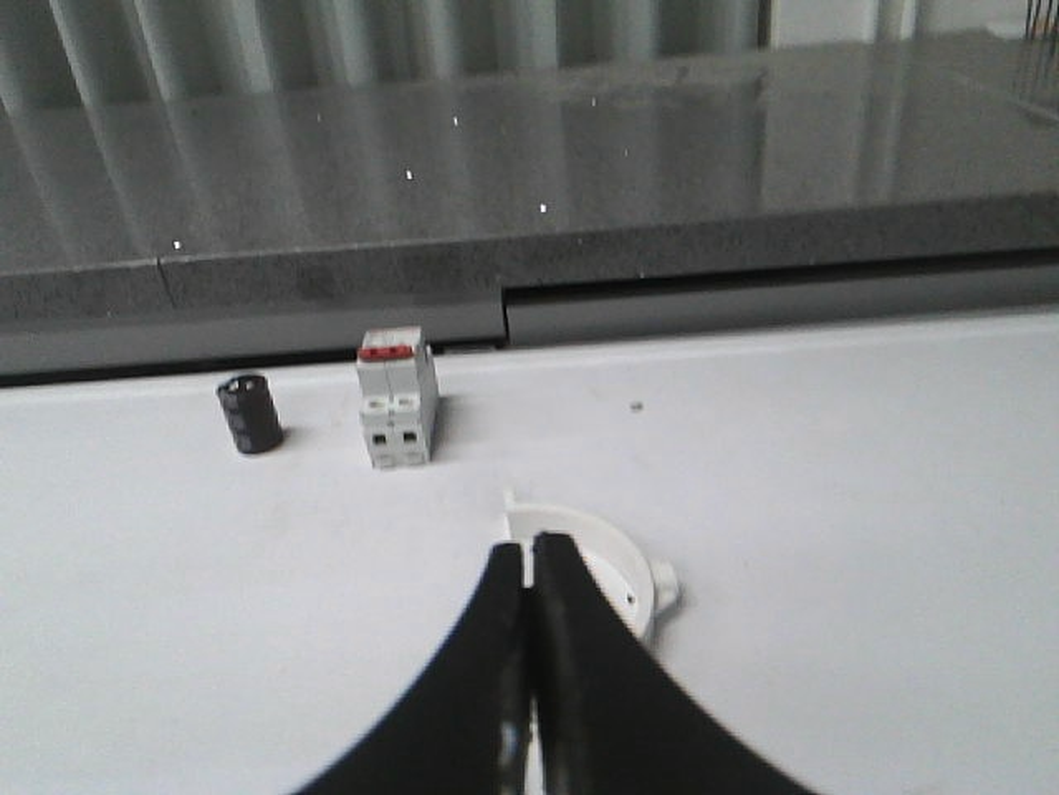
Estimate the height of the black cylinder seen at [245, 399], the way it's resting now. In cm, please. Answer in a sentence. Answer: It stands 5.2 cm high.
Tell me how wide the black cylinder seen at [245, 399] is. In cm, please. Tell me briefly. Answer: Something like 2.7 cm.
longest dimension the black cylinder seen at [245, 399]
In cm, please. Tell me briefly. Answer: 5.1 cm or so.
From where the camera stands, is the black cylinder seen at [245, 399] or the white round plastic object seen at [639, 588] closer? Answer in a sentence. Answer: The white round plastic object is the nearer one.
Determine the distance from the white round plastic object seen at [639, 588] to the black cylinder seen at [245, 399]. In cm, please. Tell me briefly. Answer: 25.6 cm
